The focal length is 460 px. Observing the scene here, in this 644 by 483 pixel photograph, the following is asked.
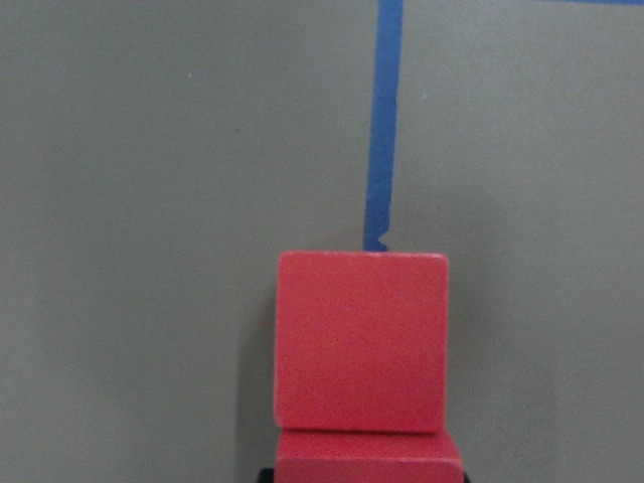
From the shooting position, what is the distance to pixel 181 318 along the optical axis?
0.183 meters

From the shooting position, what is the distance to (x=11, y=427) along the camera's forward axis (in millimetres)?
183

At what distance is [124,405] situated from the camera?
182mm

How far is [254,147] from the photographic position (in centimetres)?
18.4

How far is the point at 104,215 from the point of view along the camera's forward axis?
0.185 meters

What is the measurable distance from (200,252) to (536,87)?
148 millimetres

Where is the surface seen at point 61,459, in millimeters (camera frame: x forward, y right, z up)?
(182, -103, -87)

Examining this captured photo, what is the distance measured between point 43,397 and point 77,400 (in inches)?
0.54

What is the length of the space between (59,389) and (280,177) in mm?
121

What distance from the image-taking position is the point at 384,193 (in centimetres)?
18.3

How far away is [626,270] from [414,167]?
9.2cm

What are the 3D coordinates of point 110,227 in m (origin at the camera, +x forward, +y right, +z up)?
(0.185, -0.084, 0.005)

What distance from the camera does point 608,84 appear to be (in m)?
0.182

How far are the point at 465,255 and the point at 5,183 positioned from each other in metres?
0.185

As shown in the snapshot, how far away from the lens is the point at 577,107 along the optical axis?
0.182m

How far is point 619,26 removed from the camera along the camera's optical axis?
18.3 centimetres

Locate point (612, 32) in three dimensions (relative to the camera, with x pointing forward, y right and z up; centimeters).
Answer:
(18.3, 11.5, 8.2)

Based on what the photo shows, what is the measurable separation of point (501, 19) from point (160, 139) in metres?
0.144
